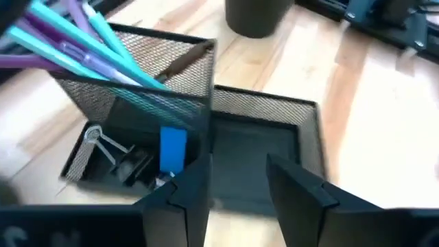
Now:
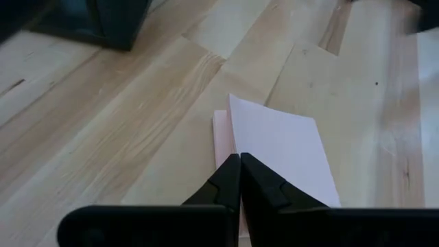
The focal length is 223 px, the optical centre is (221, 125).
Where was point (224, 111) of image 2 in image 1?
out of view
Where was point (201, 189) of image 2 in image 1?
on the gripper
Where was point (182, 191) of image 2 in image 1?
out of view
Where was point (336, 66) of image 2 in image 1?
out of view
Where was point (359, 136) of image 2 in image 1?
out of view
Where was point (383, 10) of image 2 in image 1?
out of view
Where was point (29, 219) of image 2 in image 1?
out of view
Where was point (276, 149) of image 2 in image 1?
out of view
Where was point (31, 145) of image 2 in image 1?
out of view
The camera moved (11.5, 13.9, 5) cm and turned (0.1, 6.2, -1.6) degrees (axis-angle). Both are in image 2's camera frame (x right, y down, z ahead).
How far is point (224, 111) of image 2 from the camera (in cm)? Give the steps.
Match in image 1: out of view, so can't triangulate
Depth by eye ≈ 15.6 cm
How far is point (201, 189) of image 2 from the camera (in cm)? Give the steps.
Match in image 1: it moves with the camera, so can't triangulate
Depth by eye ≈ 6.9 cm
